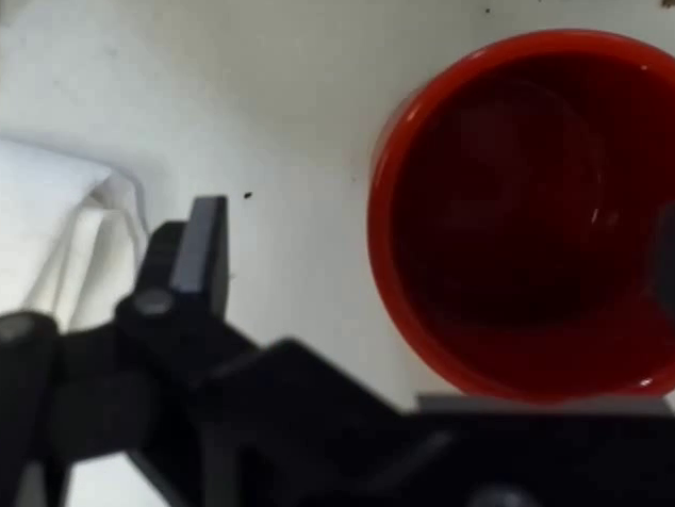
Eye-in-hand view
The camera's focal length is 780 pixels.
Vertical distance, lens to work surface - 26.2 cm.
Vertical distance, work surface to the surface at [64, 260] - 2.2 cm.
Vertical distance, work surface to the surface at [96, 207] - 1.9 cm.
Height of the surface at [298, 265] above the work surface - 0.0 cm.
